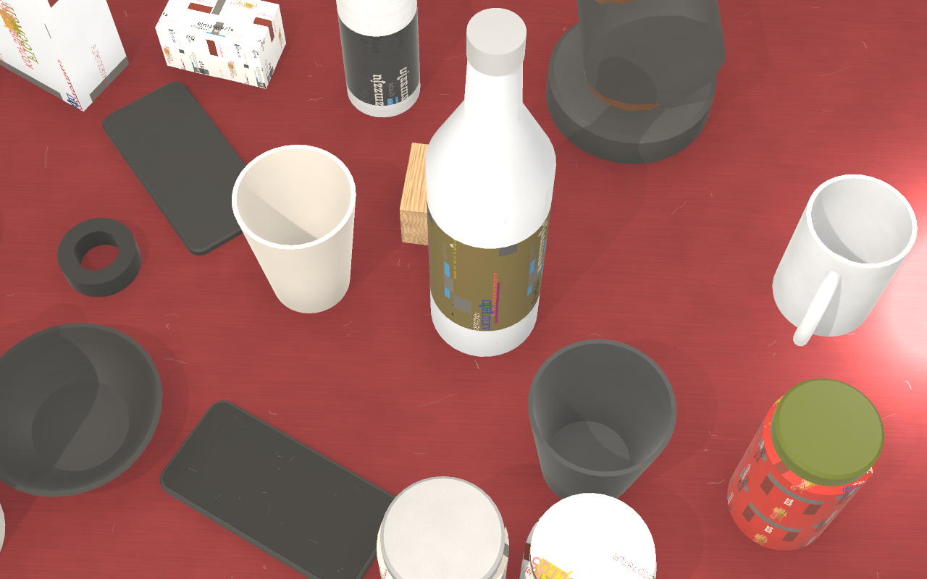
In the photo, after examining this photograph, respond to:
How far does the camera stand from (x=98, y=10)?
0.923 meters

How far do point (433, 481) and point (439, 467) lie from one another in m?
0.156

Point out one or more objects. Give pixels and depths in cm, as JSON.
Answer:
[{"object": "bowl", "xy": [74, 409], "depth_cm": 84.7}]

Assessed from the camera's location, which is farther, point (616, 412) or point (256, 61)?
point (256, 61)

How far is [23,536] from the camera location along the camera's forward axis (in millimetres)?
809

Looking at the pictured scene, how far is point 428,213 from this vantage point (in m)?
0.759

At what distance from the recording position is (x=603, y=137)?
3.028 feet

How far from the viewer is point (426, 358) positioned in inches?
34.29

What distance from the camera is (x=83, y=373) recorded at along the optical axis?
85.6 cm

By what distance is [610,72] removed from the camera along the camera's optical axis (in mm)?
864

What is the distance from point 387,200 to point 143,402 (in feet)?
0.762

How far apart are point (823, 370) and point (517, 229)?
0.275m

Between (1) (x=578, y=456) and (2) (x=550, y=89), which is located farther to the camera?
(2) (x=550, y=89)

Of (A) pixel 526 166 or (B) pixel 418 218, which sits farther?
(B) pixel 418 218

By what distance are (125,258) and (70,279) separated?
4.0 cm

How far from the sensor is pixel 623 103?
92.5 cm

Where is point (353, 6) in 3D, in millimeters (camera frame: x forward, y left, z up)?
(868, 76, 196)

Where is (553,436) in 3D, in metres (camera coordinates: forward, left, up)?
(0.840, -0.061, -0.099)
